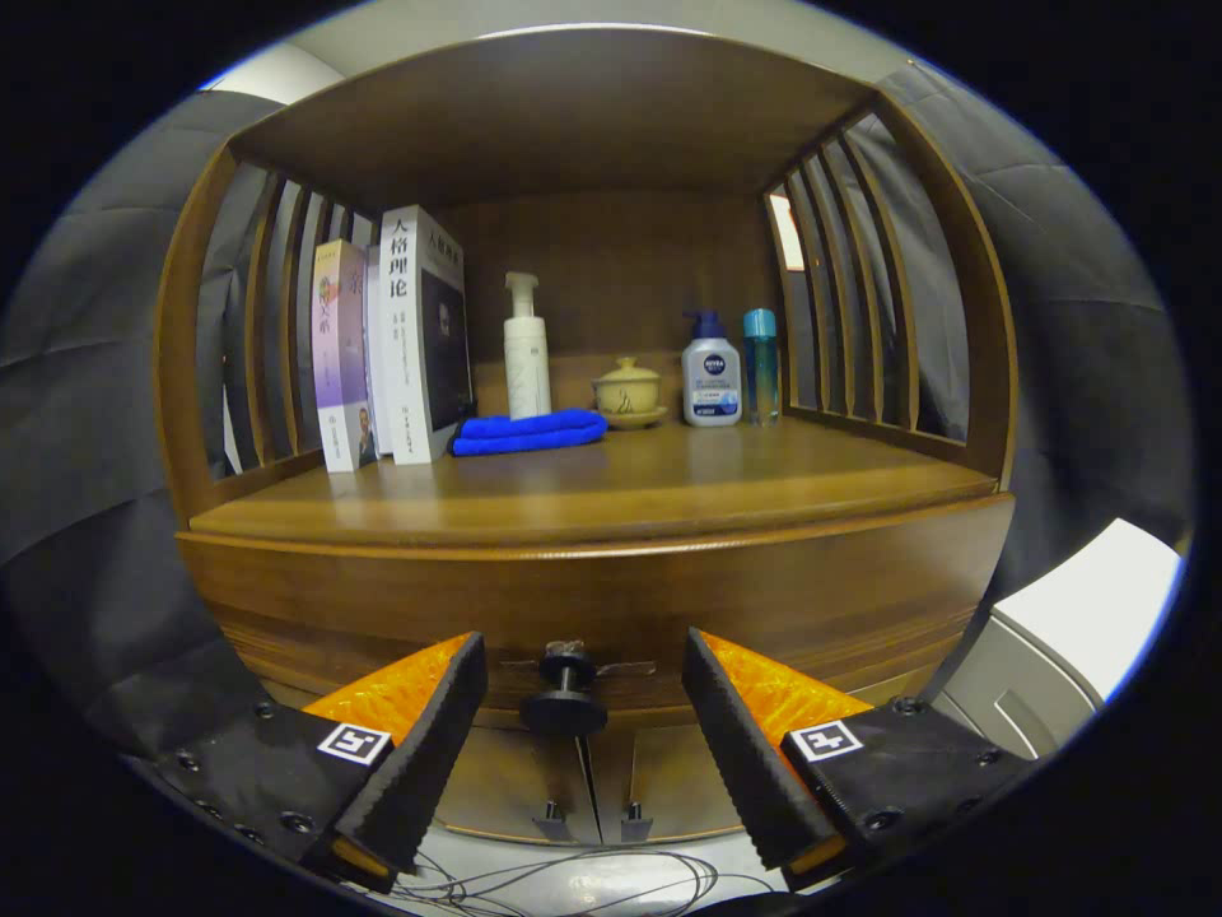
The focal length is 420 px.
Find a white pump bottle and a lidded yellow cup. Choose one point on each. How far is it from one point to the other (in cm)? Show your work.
White pump bottle: pixel (526, 348), depth ≈ 38.5 cm
Lidded yellow cup: pixel (628, 389), depth ≈ 40.5 cm
Offset across the image ≈ 10.9 cm
Depth offset = 40.5 - 38.5 = 2.0 cm
Straight-line distance = √(offset across the image² + depth offset²) = √(10.9² + 2.0²) = 11.1 cm
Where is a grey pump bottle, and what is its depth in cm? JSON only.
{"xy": [712, 372], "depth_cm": 40.0}
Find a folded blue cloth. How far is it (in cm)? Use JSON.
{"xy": [531, 429], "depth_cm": 35.1}
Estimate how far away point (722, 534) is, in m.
0.170
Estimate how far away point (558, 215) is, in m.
0.435
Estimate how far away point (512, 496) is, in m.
0.227
